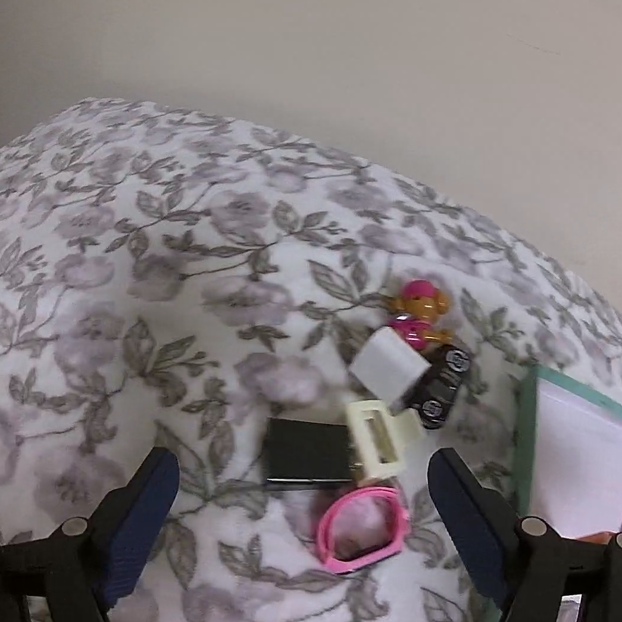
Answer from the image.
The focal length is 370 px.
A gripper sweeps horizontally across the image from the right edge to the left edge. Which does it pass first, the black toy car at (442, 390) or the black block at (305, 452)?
the black toy car
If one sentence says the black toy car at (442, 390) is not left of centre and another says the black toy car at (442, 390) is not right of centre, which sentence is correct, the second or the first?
the first
